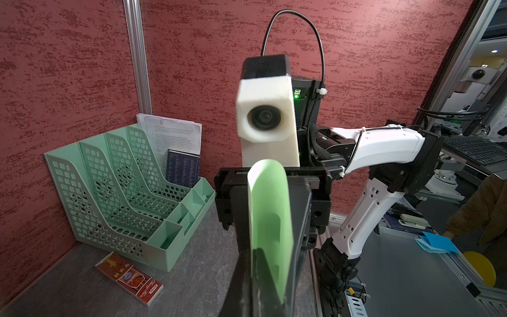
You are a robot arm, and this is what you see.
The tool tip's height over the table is 438 mm.
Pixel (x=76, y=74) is 439 mm above the table.
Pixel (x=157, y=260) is 37 mm above the table.
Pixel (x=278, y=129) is 491 mm above the table.
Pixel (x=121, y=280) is 15 mm above the table.
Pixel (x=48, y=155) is 273 mm above the table.
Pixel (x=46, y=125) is 334 mm above the table.
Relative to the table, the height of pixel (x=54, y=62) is 465 mm.
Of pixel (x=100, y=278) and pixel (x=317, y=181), pixel (x=100, y=278) is lower.
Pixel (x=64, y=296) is 0 mm above the table.
